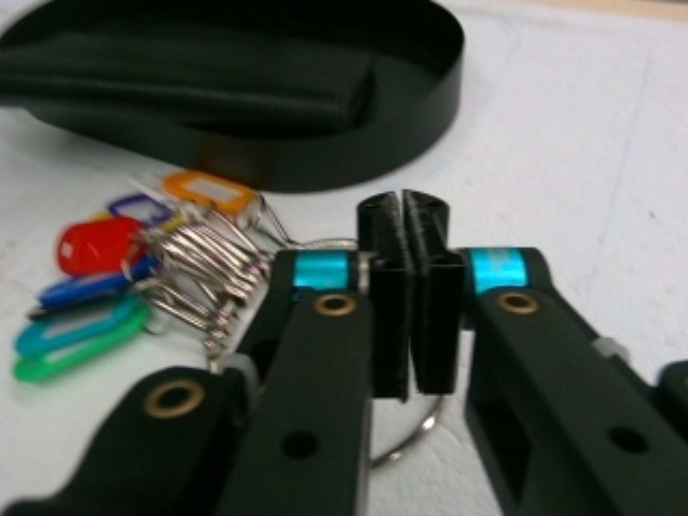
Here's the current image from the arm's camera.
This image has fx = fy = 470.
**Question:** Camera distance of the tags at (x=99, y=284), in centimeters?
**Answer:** About 17.4 cm.

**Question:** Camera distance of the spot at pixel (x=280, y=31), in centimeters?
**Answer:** It's roughly 31.5 cm from the lens.

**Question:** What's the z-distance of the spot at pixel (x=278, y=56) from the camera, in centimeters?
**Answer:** 29.4 cm.

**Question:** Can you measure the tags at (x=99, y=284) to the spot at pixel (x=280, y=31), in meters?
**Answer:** It's about 0.220 m.

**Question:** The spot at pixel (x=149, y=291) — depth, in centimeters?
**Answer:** Somewhere near 17.3 cm.

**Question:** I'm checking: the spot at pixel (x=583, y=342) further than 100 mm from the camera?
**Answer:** No

